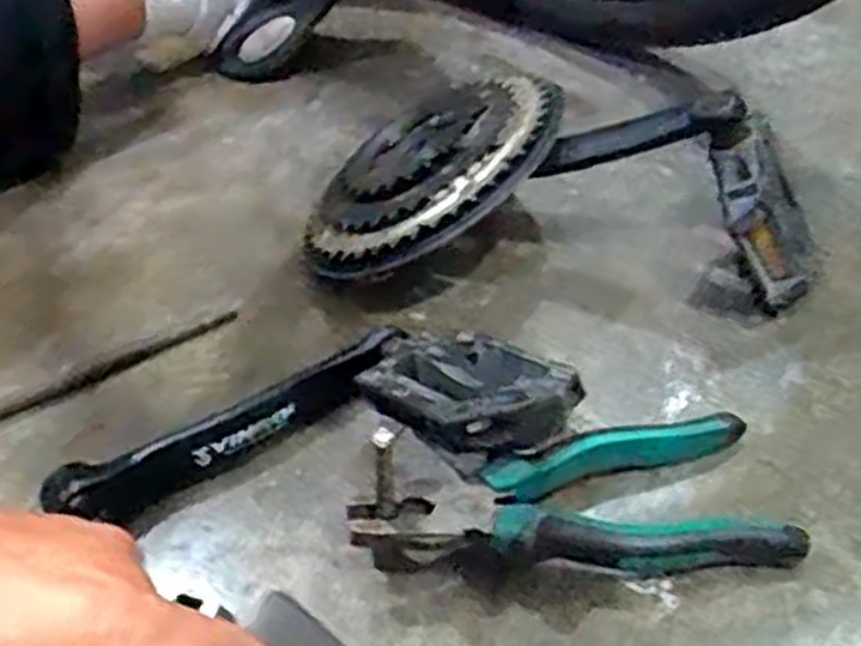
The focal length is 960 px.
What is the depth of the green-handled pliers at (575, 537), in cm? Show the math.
Edges: (356, 546), (800, 528)
Actual size across the line of sight: about 19.5 cm
Apparent size = sqrt((800 - 356)^2 + (546 - 528)^2) = 444 px
Distance = focal length * actual size / apparent size = 960 * 19.5 / 444 = 42.2 cm
